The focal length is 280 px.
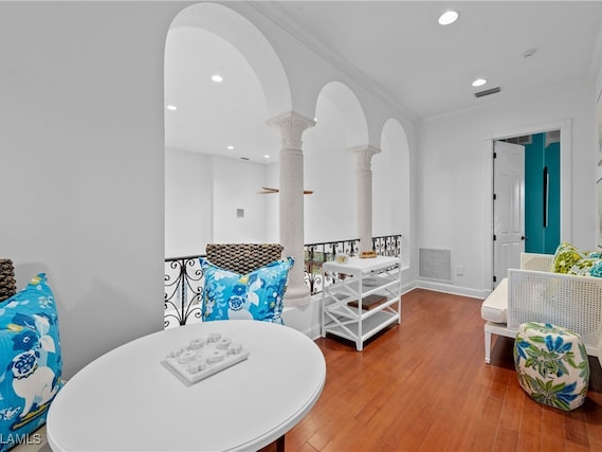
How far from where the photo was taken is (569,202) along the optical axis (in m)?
3.48

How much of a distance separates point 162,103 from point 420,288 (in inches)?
179

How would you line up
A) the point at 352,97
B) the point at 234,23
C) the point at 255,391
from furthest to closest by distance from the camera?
1. the point at 352,97
2. the point at 234,23
3. the point at 255,391

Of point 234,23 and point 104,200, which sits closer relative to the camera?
point 104,200

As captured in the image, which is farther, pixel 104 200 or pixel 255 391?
pixel 104 200

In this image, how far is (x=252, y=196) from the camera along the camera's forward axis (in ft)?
26.6

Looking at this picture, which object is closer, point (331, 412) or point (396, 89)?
point (331, 412)

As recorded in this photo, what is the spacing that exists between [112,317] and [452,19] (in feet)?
11.0

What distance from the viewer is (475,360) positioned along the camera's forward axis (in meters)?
2.36

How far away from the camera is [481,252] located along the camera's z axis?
4.17 metres

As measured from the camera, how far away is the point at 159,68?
5.65 feet

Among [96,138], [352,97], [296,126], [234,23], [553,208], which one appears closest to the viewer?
[96,138]

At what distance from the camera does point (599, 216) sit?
2.83 meters

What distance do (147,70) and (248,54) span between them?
1048 mm

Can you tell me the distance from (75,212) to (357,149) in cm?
306

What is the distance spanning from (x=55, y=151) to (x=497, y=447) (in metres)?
2.68

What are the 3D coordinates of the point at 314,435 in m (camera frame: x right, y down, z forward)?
(0.08, 1.16, 1.57)

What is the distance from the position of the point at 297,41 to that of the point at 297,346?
2.61m

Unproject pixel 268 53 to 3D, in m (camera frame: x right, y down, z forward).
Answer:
(-0.27, -1.45, 2.38)

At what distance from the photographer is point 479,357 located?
241 centimetres

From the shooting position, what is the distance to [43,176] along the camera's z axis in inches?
53.1

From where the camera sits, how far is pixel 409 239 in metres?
4.61

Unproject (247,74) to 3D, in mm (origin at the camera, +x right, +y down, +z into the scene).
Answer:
(-613, -1734, 3255)
